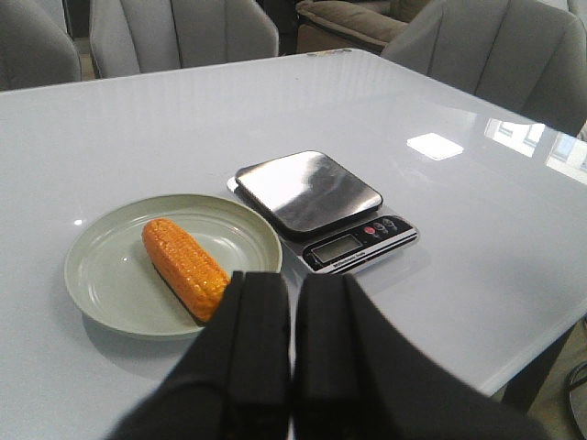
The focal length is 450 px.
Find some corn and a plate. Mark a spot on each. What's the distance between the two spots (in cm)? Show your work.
Corn: at (194, 275), depth ≈ 38.4 cm
Plate: at (113, 281), depth ≈ 41.9 cm
Offset across the image ≈ 8.4 cm
Depth offset = 41.9 − 38.4 = 3.5 cm
Distance = √(offset across the image² + depth offset²) = √(8.4² + 3.5²) = 9.1 cm
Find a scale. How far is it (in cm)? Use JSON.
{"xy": [328, 217], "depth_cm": 48.4}
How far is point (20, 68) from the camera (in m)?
0.956
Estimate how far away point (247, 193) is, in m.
0.513
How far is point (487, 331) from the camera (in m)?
0.426
